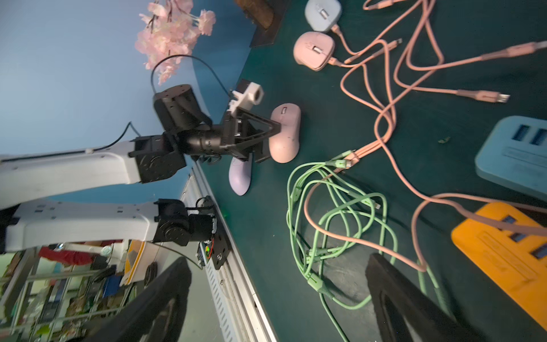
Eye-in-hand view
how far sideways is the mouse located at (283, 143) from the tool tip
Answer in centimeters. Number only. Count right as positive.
1.6
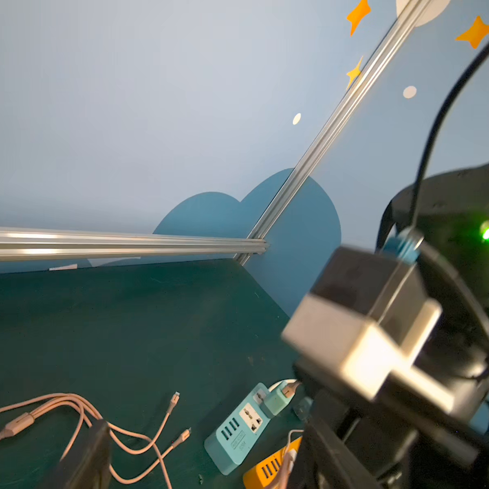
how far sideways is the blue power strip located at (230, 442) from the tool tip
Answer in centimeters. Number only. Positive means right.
3.0
